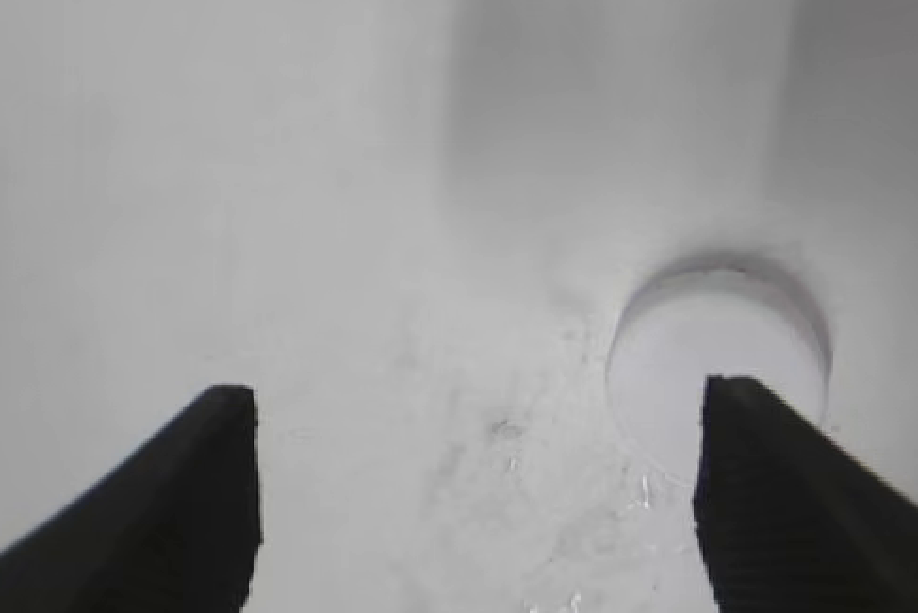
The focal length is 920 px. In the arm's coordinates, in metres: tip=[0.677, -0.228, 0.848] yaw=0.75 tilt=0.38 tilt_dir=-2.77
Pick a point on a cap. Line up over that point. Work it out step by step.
Cap: pixel (719, 347)
Going straight down, the gripper lands at: (591, 292)
Error right in the image ≈ 0.025 m
Error up in the image ≈ -0.008 m
Image right, in the arm's axes = (cos(yaw), sin(yaw)) = (cos(0.75), sin(0.75)) = (0.732, 0.682)
Image up, in the arm's axes = (-sin(yaw), cos(yaw)) = (-0.682, 0.732)
Move = error right * image right + error up * image up = 0.025 * (0.732, 0.682) + (-0.008) * (-0.682, 0.732) = (0.024, 0.011) m
Goal = tip + move = (0.677, -0.228) + (0.024, 0.011) = (0.701, -0.217) m
Distance to move = sqrt(0.024^2 + 0.011^2) = 0.026 m
Already lined up (within 0.02 m)? 0.026 >= 0.02, so no
